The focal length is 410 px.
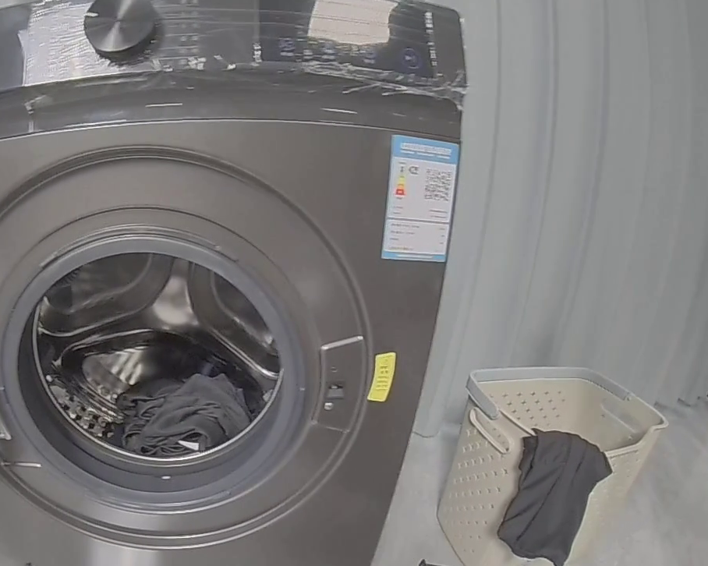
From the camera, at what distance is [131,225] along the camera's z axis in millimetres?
318

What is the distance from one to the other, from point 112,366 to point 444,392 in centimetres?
86.8

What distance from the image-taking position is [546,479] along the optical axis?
565 millimetres

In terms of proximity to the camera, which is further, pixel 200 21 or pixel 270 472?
pixel 270 472

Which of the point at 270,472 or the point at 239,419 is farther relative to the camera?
the point at 239,419

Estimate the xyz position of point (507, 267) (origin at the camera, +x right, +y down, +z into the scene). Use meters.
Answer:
(0.411, -0.051, 1.114)

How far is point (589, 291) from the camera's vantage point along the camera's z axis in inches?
49.95

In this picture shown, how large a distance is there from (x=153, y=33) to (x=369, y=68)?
0.172 metres

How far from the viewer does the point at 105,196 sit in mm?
306

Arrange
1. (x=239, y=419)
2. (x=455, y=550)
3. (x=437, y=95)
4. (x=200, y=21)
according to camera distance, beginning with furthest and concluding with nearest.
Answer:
(x=455, y=550)
(x=239, y=419)
(x=437, y=95)
(x=200, y=21)

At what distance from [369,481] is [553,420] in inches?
25.45

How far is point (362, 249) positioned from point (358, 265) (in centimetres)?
1.5

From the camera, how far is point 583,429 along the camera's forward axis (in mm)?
896

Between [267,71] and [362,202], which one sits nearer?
[267,71]

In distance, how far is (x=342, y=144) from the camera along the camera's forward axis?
350mm

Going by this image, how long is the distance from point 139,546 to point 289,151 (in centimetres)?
48.5

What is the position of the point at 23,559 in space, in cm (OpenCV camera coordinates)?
(-43.2, 37.2, 33.6)

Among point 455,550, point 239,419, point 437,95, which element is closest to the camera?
point 437,95

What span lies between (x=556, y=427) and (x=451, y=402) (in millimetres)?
336

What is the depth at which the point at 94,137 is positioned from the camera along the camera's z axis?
0.930 feet

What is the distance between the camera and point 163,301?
603 millimetres

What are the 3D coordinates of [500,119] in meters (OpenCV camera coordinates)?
(0.386, -0.417, 1.051)

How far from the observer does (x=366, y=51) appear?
333 mm
